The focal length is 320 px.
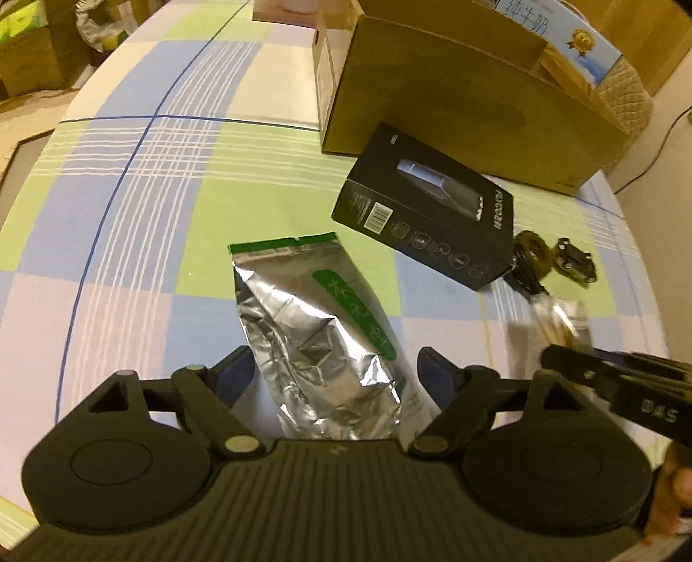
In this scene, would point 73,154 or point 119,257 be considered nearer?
point 119,257

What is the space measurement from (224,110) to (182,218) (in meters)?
0.127

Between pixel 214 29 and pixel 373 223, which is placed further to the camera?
pixel 214 29

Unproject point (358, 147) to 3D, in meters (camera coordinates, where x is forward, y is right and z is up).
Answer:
(0.259, 0.018, 0.107)

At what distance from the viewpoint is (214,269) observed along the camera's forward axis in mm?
197

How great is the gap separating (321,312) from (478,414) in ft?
0.283

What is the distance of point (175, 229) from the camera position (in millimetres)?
202

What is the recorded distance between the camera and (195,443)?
0.185ft

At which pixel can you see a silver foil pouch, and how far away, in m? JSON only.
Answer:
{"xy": [315, 337], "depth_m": 0.140}

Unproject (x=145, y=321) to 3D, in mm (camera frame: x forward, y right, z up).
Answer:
(171, -117, -29)

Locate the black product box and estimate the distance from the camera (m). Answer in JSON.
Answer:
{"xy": [427, 212], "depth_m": 0.199}

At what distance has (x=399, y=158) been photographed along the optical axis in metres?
0.217

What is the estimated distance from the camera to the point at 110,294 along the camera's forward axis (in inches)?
6.74

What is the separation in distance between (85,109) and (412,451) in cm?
39.5

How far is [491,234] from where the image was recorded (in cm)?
20.5

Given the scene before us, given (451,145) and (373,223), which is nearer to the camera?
(373,223)

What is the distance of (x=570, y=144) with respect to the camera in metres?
0.248

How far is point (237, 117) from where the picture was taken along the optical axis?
0.261 metres

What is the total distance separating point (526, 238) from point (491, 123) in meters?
0.107
